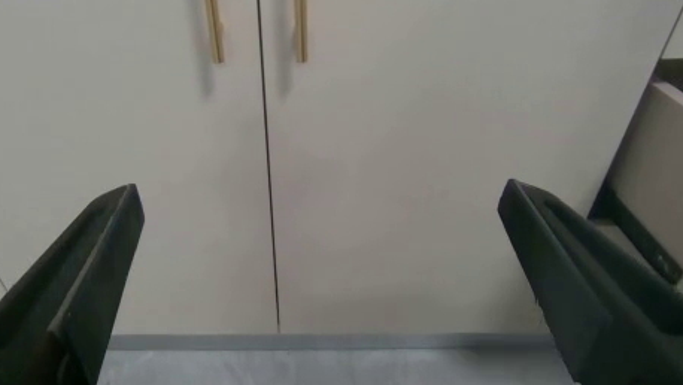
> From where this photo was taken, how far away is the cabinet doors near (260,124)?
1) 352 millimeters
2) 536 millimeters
2) 536 millimeters
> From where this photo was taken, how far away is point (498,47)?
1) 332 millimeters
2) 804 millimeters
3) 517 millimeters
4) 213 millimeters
3) 517 millimeters
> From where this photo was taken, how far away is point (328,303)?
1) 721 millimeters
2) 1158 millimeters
1) 721 millimeters
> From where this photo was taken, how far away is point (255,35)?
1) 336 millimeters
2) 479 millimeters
2) 479 millimeters
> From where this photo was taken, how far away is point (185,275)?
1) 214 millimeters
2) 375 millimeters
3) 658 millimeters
3) 658 millimeters
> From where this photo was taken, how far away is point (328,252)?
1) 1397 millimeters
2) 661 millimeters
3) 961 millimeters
2) 661 millimeters
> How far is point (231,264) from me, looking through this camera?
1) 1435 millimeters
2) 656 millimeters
2) 656 millimeters
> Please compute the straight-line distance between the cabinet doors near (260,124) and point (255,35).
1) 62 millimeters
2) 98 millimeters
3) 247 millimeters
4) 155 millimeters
2) 98 millimeters
